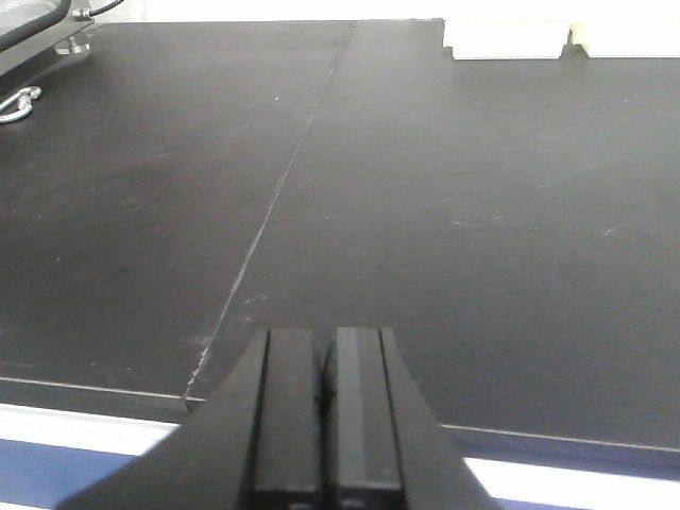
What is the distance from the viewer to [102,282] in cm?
36.0

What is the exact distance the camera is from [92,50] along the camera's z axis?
83.7cm

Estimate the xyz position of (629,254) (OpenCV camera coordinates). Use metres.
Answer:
(0.196, 0.015, 0.344)

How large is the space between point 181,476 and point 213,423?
0.046ft

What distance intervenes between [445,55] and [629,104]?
241 millimetres

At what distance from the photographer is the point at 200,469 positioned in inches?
2.71

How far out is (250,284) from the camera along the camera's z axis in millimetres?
347

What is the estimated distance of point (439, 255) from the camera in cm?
35.7

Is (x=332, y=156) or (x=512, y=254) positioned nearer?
(x=512, y=254)

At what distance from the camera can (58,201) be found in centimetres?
45.3

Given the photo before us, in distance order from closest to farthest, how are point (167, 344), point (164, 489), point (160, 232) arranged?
point (164, 489) → point (167, 344) → point (160, 232)

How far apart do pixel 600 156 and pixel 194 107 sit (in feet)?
1.405

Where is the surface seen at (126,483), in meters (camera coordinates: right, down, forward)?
(-0.025, 0.031, 0.065)

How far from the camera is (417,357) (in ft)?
0.936

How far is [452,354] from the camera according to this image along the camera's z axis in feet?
0.939

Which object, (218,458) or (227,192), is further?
(227,192)

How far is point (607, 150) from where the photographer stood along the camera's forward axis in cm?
46.1

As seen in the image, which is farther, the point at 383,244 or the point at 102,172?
the point at 102,172

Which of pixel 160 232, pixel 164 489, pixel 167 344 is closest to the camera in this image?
pixel 164 489

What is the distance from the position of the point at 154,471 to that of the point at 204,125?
1.752 ft

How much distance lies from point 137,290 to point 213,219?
0.089m

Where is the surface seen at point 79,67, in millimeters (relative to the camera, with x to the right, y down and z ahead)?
(-364, -240, 775)

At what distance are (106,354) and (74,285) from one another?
78 millimetres
